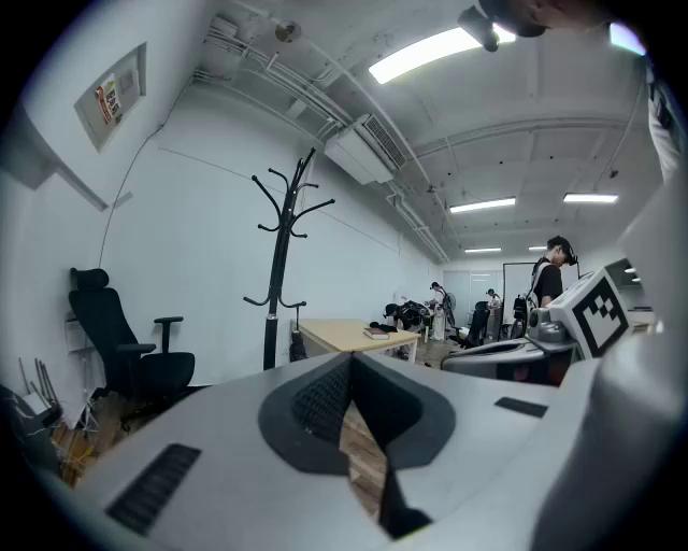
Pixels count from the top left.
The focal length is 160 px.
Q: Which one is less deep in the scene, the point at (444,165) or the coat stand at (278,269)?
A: the coat stand at (278,269)
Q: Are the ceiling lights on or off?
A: The ceiling lights are on.
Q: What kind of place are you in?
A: I'm in a white-walled indoor workspace with strip lights on the ceiling.
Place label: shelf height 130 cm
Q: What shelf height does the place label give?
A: 130 cm
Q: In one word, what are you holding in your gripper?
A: Nothing
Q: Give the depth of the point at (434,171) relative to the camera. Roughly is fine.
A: 2.8 m
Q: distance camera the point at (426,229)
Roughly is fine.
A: 3.6 m
